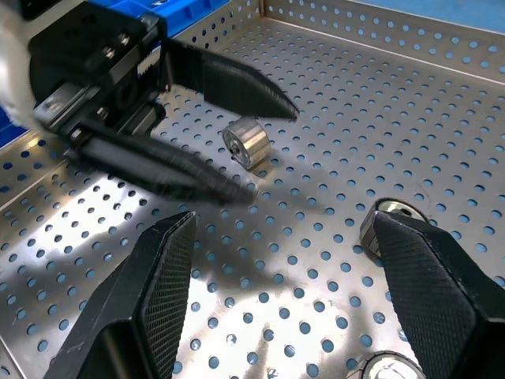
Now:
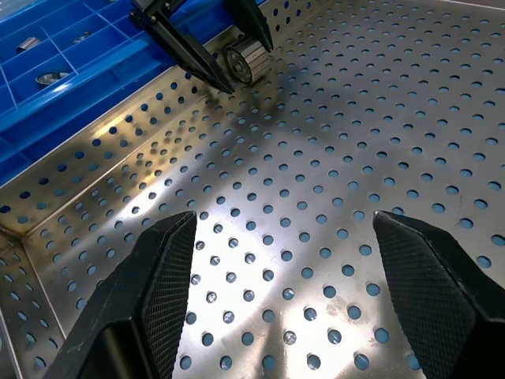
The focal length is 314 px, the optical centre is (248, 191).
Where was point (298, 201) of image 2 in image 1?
hidden
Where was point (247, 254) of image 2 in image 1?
hidden
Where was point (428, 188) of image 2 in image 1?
[306, 185]
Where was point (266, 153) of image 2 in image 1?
hidden
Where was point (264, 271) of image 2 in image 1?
hidden
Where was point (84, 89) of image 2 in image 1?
hidden
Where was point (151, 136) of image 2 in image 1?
hidden
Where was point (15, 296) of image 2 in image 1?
out of view
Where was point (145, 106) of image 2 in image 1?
hidden
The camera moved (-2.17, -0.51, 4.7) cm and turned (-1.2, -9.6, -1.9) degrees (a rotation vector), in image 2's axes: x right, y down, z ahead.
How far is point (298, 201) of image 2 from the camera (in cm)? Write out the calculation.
Match in image 1: hidden, so can't triangulate
Estimated depth ≈ 20.1 cm
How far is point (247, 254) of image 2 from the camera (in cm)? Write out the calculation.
Match in image 1: hidden, so can't triangulate
Estimated depth ≈ 18.9 cm
